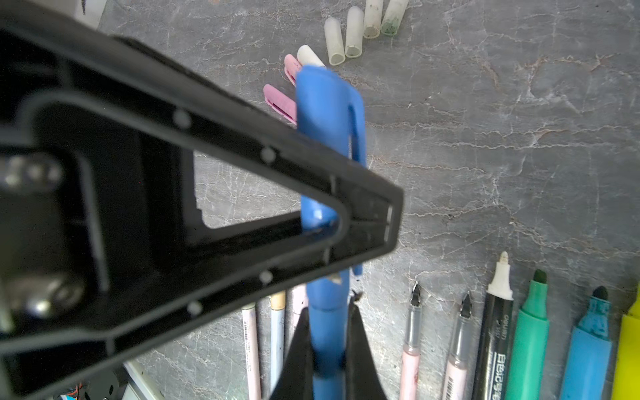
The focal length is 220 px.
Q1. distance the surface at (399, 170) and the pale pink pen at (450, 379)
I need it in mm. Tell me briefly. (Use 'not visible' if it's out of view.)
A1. Around 139 mm.

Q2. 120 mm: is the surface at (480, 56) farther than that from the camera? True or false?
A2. True.

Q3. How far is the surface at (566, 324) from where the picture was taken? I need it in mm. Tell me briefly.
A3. Around 139 mm.

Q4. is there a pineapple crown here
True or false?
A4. False.

